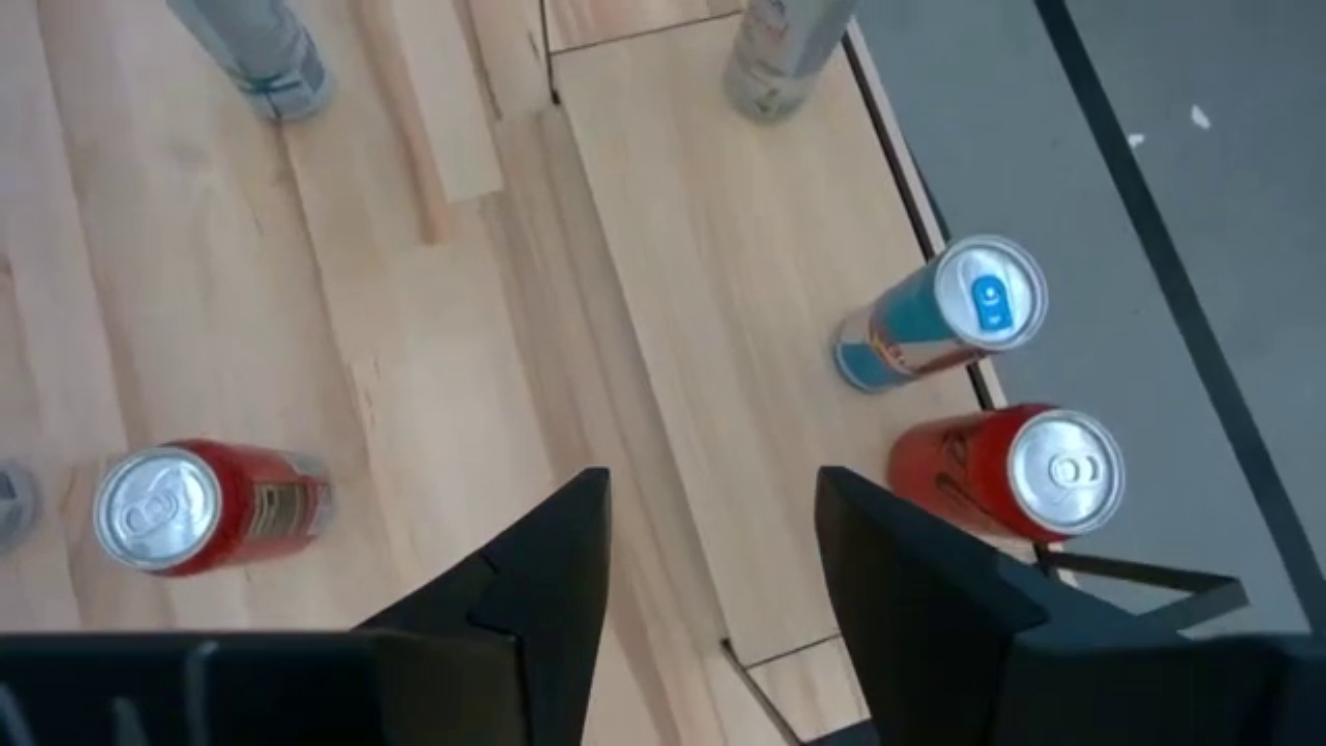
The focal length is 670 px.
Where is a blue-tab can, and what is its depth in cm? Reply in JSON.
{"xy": [960, 311], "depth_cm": 29.4}
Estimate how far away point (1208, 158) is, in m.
1.483
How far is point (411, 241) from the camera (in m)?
0.459
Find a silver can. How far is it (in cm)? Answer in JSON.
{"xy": [251, 32], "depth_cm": 38.5}
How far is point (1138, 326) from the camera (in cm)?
139.7
